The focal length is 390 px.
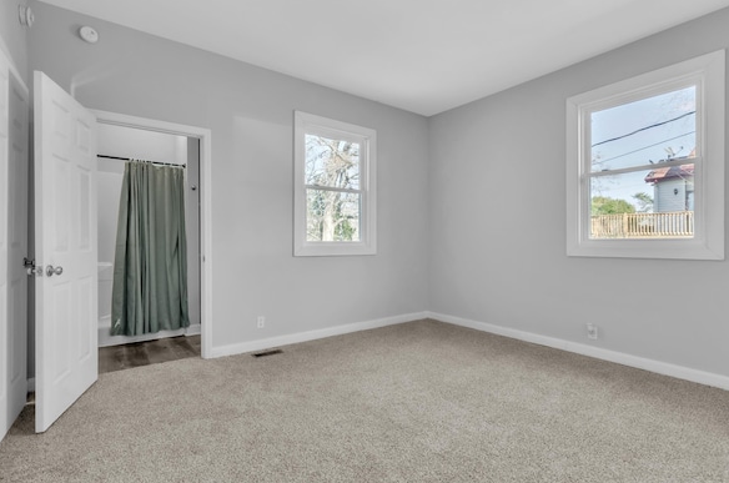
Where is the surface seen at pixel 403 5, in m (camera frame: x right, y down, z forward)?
(0.28, -1.69, 2.77)

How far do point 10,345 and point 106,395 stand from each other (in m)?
0.66

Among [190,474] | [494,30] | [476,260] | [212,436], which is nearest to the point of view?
[190,474]

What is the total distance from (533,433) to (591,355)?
1.78 metres

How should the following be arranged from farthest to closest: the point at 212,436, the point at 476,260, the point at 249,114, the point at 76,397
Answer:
the point at 476,260
the point at 249,114
the point at 76,397
the point at 212,436

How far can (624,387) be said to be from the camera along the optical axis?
2803 mm

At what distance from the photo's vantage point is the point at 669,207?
3.08 m

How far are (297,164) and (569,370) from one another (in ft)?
10.1

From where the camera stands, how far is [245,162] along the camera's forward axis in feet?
12.0

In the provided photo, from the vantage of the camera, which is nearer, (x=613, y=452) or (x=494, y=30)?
(x=613, y=452)

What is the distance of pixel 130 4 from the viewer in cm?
277

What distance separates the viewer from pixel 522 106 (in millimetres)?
4089

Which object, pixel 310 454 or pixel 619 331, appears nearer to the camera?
pixel 310 454

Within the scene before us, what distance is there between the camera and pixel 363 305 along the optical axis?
4590 millimetres

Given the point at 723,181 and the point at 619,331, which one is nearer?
the point at 723,181

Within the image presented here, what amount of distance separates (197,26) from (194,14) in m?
0.18

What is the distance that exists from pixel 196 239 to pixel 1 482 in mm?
2984

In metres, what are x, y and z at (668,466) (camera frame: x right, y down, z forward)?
(1.41, 1.04, 1.84)

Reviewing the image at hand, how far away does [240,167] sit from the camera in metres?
3.62

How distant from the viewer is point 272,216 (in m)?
3.84

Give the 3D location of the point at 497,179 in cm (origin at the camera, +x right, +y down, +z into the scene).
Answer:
(148, -70, 436)

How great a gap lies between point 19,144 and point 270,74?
7.02 ft

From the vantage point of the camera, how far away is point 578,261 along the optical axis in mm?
3638
